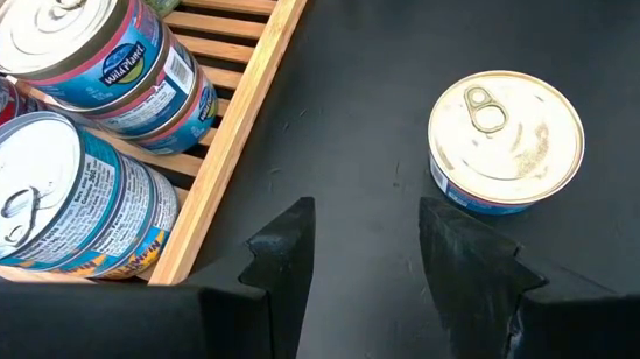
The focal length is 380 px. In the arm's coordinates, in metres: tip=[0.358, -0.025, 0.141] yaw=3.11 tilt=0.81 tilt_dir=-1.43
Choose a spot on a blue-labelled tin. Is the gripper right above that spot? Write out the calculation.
Blue-labelled tin: at (506, 140)
Going straight down, the gripper lands at: (388, 282)
Offset right in the picture ≈ 0.073 m
Offset up in the picture ≈ 0.068 m
Picture right, in the arm's axes = (cos(yaw), sin(yaw)) = (cos(3.11), sin(3.11)) = (-1.000, 0.032)
Picture up, in the arm's axes = (-sin(yaw), cos(yaw)) = (-0.032, -1.000)
Move = offset right * picture right + offset up * picture up = 0.073 * (-1.000, 0.032) + 0.068 * (-0.032, -1.000) = (-0.075, -0.066) m
New position = tip + move = (0.358, -0.025) + (-0.075, -0.066) = (0.283, -0.091) m
Distance to move = sqrt((-0.075)^2 + (-0.066)^2) = 0.100 m
Lined up (within 0.02 m)? 0.100 >= 0.02, so no
